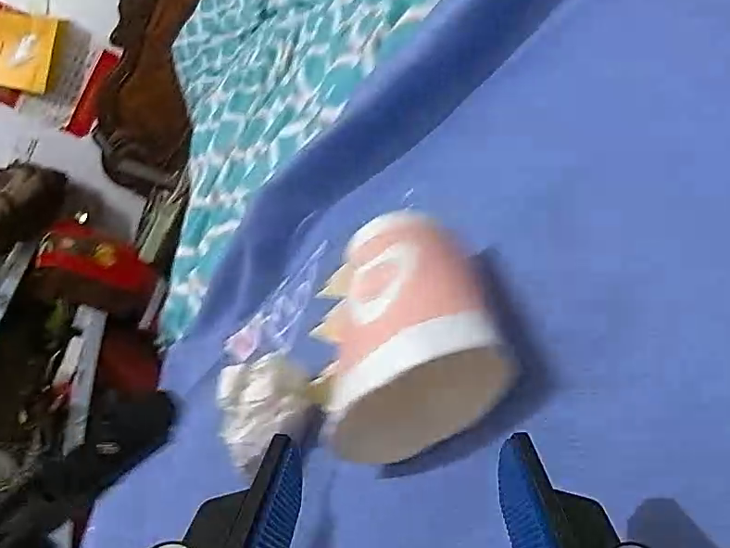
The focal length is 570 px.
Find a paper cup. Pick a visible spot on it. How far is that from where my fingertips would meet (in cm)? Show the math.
Where the fingertips would meet: pixel (401, 475), depth ≈ 12.9 cm
Paper cup: pixel (421, 367), depth ≈ 17.8 cm
Forward = object depth − fingertip depth = 17.8 − 12.9 = 4.9 cm
Right of the fingertips ≈ 0.7 cm
Down from the fingertips ≈ -2.1 cm
Straight-line distance = √(forward² + right² + down²) = √(4.9² + 0.7² + (-2.1)²) = 5.4 cm
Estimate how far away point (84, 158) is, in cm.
200.7
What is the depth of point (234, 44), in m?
1.53
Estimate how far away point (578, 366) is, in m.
0.18
